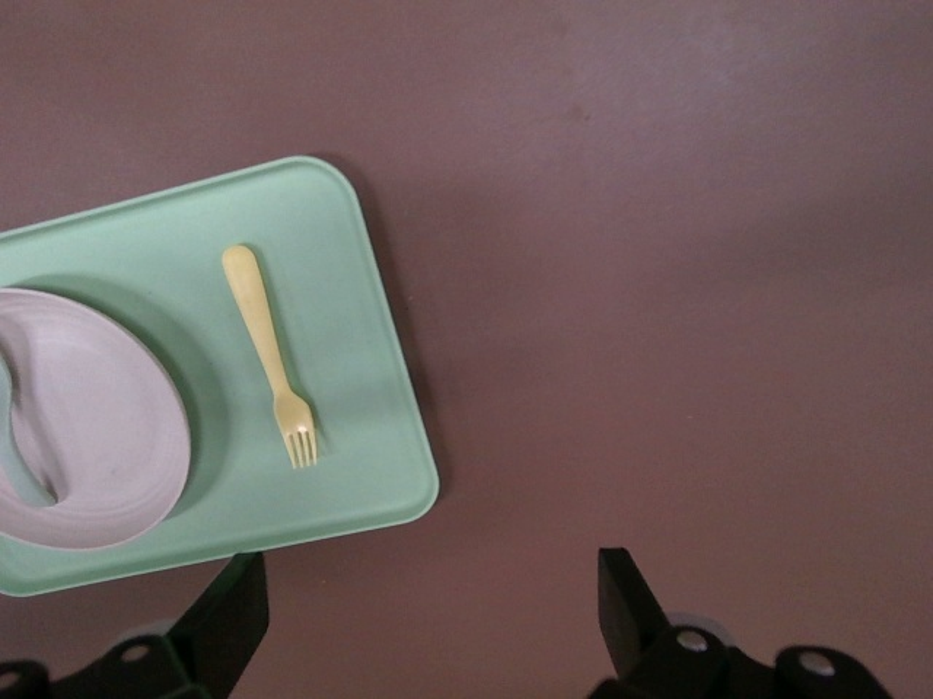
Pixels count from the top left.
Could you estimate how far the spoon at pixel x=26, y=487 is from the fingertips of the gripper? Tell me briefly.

Close to 39.8 cm.

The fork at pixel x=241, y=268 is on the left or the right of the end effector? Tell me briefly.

For the fork at pixel x=241, y=268, it's left.

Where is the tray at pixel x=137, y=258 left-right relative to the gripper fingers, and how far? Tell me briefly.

That's 20.4 cm to the left.

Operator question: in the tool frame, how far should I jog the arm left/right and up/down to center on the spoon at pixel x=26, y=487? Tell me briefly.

Shift 31.0 cm to the left and 6.7 cm down.

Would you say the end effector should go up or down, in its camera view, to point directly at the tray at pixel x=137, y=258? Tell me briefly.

The answer is up.

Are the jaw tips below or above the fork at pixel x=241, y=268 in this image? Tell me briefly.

In the image, the jaw tips are below the fork at pixel x=241, y=268.

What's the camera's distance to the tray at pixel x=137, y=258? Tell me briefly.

I'd say 36.6 cm.

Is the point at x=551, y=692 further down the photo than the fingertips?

Yes.

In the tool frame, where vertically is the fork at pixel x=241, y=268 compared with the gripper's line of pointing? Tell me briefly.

I'd say 9.0 cm up.

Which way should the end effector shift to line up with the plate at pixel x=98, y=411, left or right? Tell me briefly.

From what I can see, left.

